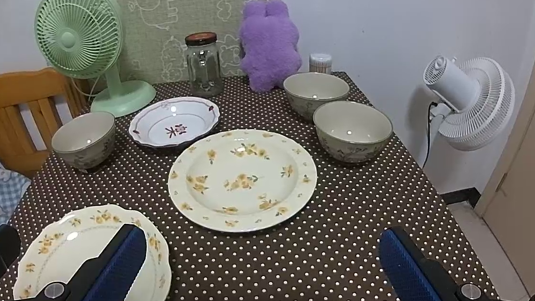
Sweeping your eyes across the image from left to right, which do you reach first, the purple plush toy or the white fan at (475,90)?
the purple plush toy

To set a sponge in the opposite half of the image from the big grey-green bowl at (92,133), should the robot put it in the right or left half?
right

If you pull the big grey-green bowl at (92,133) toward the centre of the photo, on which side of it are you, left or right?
right

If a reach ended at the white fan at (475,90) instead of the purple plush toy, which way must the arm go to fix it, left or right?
left

